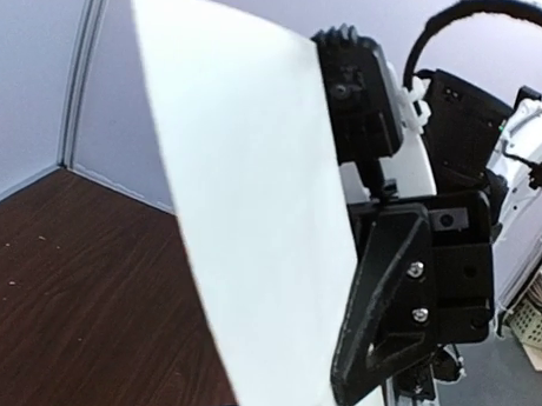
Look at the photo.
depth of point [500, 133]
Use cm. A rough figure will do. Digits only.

20

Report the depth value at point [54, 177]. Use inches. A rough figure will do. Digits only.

28

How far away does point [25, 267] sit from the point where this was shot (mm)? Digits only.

490

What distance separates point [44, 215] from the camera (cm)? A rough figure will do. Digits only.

60

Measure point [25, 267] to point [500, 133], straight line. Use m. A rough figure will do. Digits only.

0.58

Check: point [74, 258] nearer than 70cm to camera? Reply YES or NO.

YES

